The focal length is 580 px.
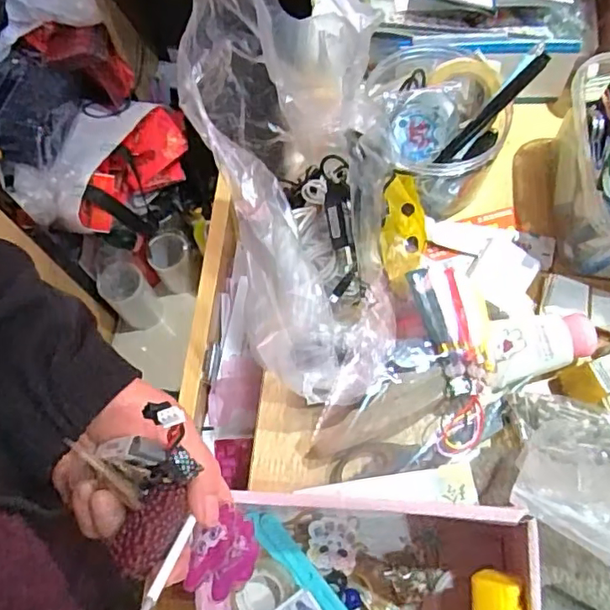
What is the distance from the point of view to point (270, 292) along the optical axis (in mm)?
389

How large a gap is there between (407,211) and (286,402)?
17.2 centimetres

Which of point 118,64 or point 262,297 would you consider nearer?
point 262,297

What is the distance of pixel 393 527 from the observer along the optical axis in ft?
1.278

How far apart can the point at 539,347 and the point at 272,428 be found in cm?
20.4

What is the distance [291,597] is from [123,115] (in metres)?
0.990

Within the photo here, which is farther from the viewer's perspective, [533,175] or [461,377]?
[533,175]

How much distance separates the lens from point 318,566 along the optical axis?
38.4cm

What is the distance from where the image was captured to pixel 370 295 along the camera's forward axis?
412 millimetres

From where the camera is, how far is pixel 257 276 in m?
0.381

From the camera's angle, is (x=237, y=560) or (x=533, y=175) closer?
(x=237, y=560)

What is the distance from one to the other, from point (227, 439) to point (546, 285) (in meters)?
0.293

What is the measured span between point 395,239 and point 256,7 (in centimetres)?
18.1

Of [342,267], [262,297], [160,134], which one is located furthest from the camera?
[160,134]

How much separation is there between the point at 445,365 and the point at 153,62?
104.9 centimetres

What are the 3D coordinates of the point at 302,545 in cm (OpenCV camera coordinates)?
(-0.1, 16.4, 39.2)

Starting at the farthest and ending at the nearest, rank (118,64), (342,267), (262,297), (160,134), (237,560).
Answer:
(160,134) > (118,64) > (342,267) > (262,297) > (237,560)

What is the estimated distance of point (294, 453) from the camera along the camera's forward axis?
424 mm

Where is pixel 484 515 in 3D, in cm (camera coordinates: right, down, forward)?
(9.3, 10.9, 29.8)

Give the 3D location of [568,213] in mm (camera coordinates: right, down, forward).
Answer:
(206, -71, 450)

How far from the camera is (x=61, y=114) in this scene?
1006 mm

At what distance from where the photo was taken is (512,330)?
1.408 feet

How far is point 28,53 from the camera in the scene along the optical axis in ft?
3.295
